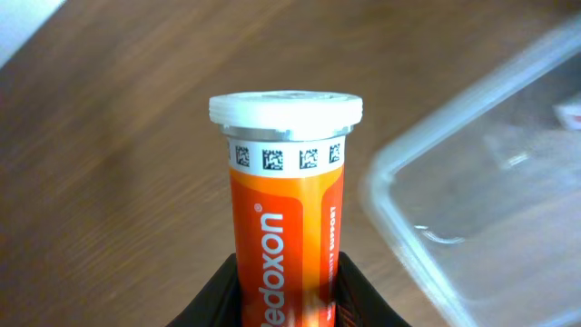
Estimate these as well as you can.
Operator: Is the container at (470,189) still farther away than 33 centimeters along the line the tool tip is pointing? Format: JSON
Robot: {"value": false}
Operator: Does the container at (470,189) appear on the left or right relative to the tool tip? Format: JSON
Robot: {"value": "right"}
